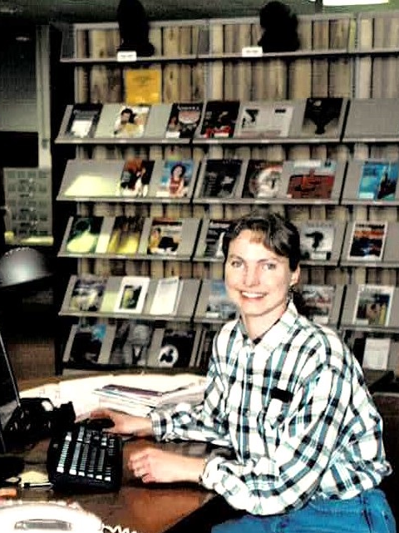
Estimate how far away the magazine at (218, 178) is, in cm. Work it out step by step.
Edges: (202, 177), (239, 177)
Real size ~ 22.3 cm
Apparent size = 239 - 202 = 37 px
Focal length ~ 970 px
Distance = focal length * real size / apparent size = 970 * 22.3 / 37 = 584.6 cm
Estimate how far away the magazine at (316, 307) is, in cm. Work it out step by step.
Edges: (321, 285), (321, 323)
Real size ~ 22.4 cm
Apparent size = 323 - 285 = 38 px
Distance = focal length * real size / apparent size = 970 * 22.4 / 38 = 571.8 cm
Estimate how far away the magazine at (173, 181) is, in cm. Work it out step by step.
Edges: (158, 179), (194, 179)
Real size ~ 22.0 cm
Apparent size = 194 - 158 = 36 px
Distance = focal length * real size / apparent size = 970 * 22.0 / 36 = 592.8 cm
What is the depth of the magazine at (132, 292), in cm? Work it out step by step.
Edges: (136, 276), (128, 313)
Real size ~ 23.3 cm
Apparent size = sqrt((136 - 128)**2 + (313 - 276)**2) = 38 px
Distance = focal length * real size / apparent size = 970 * 23.3 / 38 = 594.8 cm
